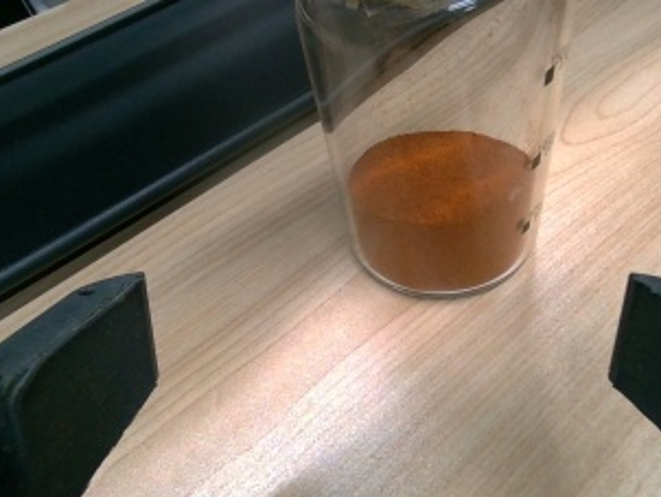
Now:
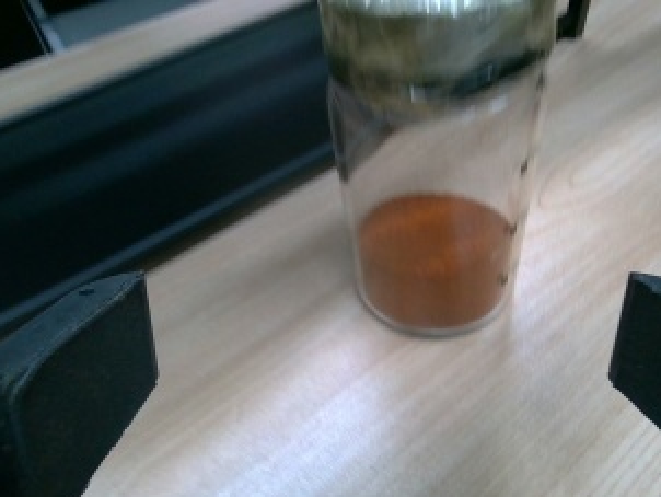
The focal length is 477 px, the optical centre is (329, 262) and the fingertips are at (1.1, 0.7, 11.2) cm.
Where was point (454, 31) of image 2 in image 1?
out of view
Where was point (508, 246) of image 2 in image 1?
[530, 185]
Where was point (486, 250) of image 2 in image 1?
[503, 192]
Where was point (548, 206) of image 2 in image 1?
[573, 141]
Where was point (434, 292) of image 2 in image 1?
[442, 246]
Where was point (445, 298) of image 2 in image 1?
[455, 253]
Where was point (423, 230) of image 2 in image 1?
[426, 174]
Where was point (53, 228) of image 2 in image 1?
[16, 200]
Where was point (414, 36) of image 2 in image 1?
out of view
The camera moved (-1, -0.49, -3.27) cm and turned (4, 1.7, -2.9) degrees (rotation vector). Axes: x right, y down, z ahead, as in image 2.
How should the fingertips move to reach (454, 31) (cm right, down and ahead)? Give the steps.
Match in image 1: out of view, so can't triangulate
Depth by eye ≈ 13.6 cm
Right of the camera = (x - centre x) * depth / focal length = (454 - 329) * 13.6 / 477 = 3.6 cm
Down from the camera = (y - centre y) * depth / focal length = (31 - 262) * 13.6 / 477 = -6.6 cm
Offset = (right, down, depth) - fingertips = (3.6, -6.6, 13.6) - (1.1, 0.7, 11.2) = (2.5, -7.3, 2.4) cm
Between the fingers? no
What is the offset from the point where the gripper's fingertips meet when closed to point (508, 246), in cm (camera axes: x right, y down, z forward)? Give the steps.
Match in image 1: (530, 185)
Lens distortion: small
Without the rotation = (530, 185) rotated by (-4, -1.7, 2.9) degrees = (515, 229)
Parallax in y = 229 - 246 = -17 px
Pixels from centre = 229 - 262 = -33 px
Depth = (focal length * move down - pixels from centre * move ahead) / parallax = (477 * (-0.49) - (-33) * (-3.27)) / (-17) = (-233.73 - 107.91) / (-17) = -341.64 / (-17) = 20.1 cm
Right of the camera = (x - centre x) * depth / focal length = (508 - 329) * 20.1 / 477 = 7.5 cm
Down from the camera = (y - centre y) * depth / focal length = (246 - 262) * 20.1 / 477 = -0.7 cm
Offset = (right, down, depth) - fingertips = (7.5, -0.7, 20.1) - (1.1, 0.7, 11.2) = (6.4, -1.4, 8.9) cm
Between the fingers? no
